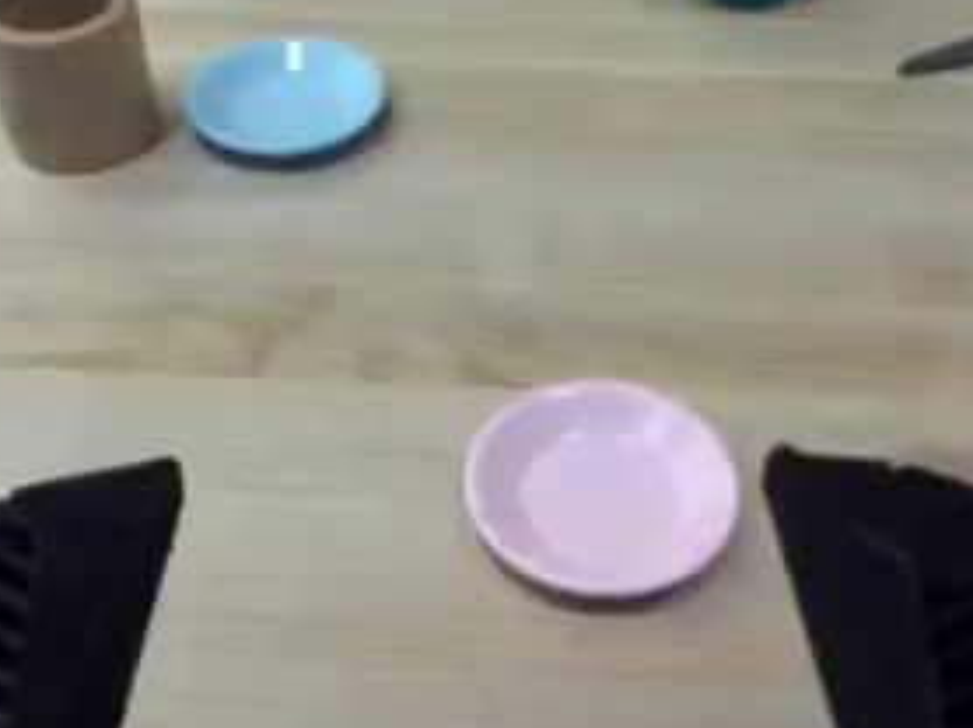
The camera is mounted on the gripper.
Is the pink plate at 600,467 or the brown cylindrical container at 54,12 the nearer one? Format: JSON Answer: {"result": "pink plate"}
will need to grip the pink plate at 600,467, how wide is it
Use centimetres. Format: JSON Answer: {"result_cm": 7.7}
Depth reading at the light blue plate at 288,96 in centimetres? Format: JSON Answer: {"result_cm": 51.7}
